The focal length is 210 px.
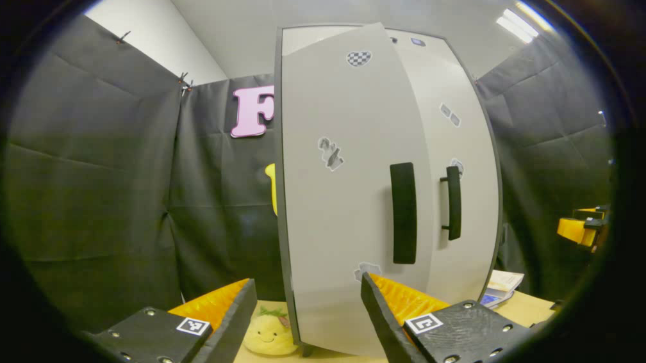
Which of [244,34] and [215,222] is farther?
[244,34]

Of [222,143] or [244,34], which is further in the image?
[244,34]

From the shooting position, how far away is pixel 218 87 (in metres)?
1.032

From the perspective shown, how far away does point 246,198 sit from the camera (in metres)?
0.951

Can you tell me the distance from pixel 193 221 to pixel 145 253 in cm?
33.3

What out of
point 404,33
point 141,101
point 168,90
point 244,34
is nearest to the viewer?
point 404,33

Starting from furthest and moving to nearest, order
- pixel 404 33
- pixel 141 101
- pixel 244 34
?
pixel 244 34, pixel 141 101, pixel 404 33

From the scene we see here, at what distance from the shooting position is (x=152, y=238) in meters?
0.667

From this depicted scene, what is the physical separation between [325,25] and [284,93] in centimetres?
31.2

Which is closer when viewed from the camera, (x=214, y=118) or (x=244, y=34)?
(x=214, y=118)

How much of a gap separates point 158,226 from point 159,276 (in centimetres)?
28.4

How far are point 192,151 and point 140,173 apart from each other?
339mm

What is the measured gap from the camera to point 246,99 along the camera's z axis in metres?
1.036

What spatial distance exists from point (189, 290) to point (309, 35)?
4.486 ft

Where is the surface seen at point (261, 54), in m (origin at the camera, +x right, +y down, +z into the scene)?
(-0.817, -2.010, 2.246)

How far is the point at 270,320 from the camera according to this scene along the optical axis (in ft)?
1.795

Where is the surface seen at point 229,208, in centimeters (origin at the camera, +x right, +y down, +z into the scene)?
(-46.1, 15.5, 92.8)

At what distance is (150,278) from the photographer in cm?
57.3

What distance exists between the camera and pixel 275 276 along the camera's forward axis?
0.900m

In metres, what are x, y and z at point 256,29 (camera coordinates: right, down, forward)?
(-0.764, -2.123, 1.737)

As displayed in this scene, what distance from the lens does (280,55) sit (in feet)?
1.391

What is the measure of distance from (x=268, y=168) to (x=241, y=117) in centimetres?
37.9

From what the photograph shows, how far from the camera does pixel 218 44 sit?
73.96 inches
